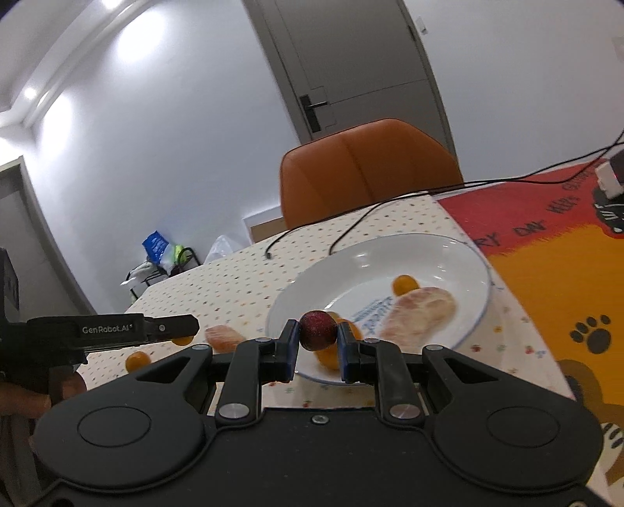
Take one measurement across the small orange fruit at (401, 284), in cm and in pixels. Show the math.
Real span ≈ 2.3 cm
Edge pixels: (392, 289), (415, 279)
Span in the image = √((415 − 392)² + (289 − 279)²) = 25 px
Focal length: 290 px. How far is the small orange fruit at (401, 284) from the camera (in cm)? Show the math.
Depth = focal length × real span ÷ span in the image = 290 × 2.3 ÷ 25 = 26.7 cm
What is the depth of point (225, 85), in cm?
143.1
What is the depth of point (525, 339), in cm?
17.2
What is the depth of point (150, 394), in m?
0.056
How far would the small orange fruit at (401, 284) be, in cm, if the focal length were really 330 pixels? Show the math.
Depth = focal length × real span ÷ span in the image = 330 × 2.3 ÷ 25 = 30.4 cm
